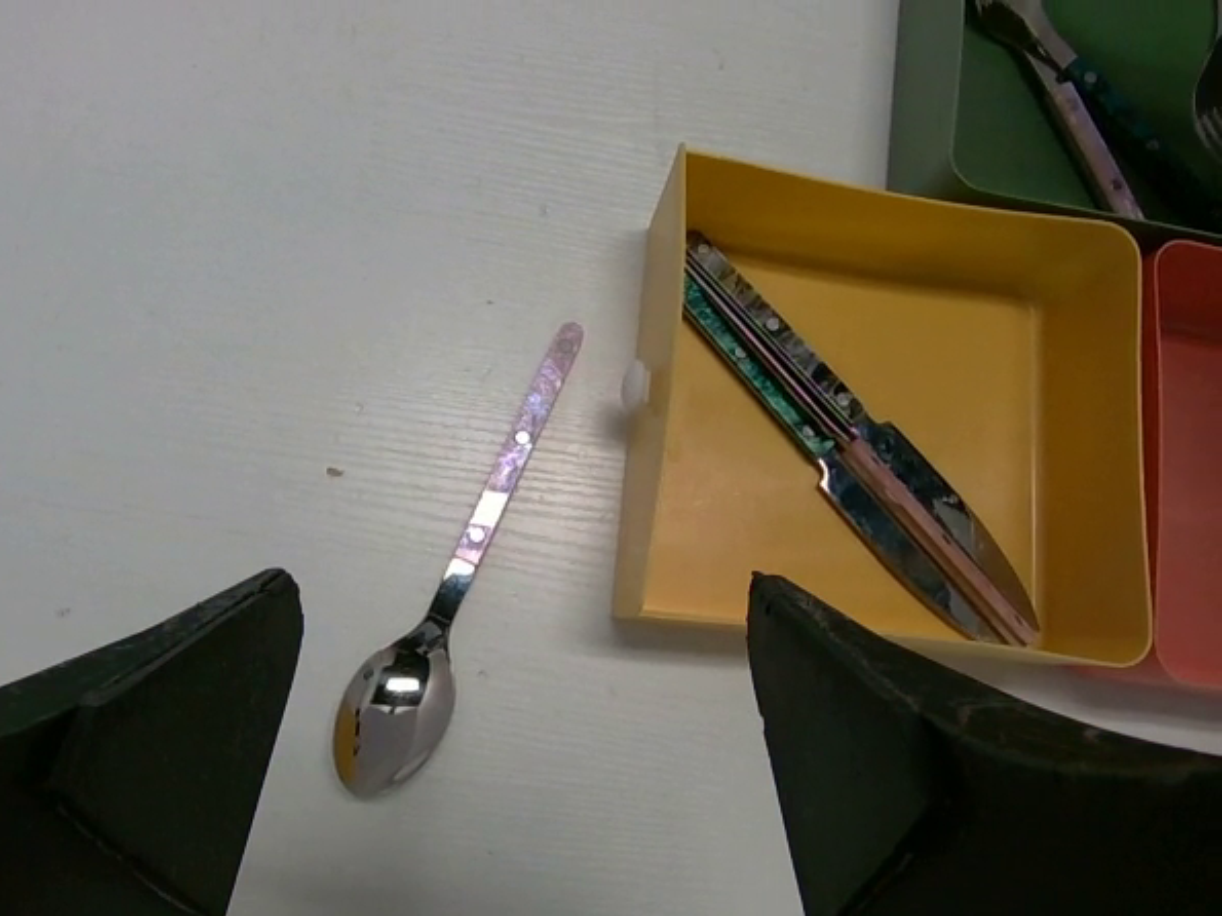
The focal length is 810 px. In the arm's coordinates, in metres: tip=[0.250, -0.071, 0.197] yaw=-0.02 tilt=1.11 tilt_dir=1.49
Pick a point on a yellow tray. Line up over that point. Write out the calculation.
Yellow tray: at (982, 327)
Where the gripper would land: (481, 639)
Error right in the image ≈ 0.232 m
Error up in the image ≈ 0.148 m
Image right, in the arm's axes = (cos(yaw), sin(yaw)) = (cos(-0.02), sin(-0.02)) = (1.000, -0.020)
Image up, in the arm's axes = (-sin(yaw), cos(yaw)) = (0.020, 1.000)
Move = error right · image right + error up · image up = 0.232 · (1.000, -0.020) + 0.148 · (0.020, 1.000) = (0.235, 0.143) m
New position = tip + move = (0.250, -0.071) + (0.235, 0.143) = (0.485, 0.072) m
Distance to move = √(0.235² + 0.143²) = 0.275 m
Lined up before moving (within 0.02 m)? 0.275 ≥ 0.02, so no
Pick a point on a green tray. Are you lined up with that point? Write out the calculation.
Green tray: at (972, 138)
Where the gripper would land: (481, 639)
Error right in the image ≈ 0.237 m
Error up in the image ≈ 0.248 m
Image right, in the arm's axes = (cos(yaw), sin(yaw)) = (cos(-0.02), sin(-0.02)) = (1.000, -0.020)
Image up, in the arm's axes = (-sin(yaw), cos(yaw)) = (0.020, 1.000)
Move = error right · image right + error up · image up = 0.237 · (1.000, -0.020) + 0.248 · (0.020, 1.000) = (0.242, 0.243) m
New position = tip + move = (0.250, -0.071) + (0.242, 0.243) = (0.492, 0.172) m
Distance to move = √(0.242² + 0.243²) = 0.343 m
Lined up (within 0.02 m)? 0.343 ≥ 0.02, so no
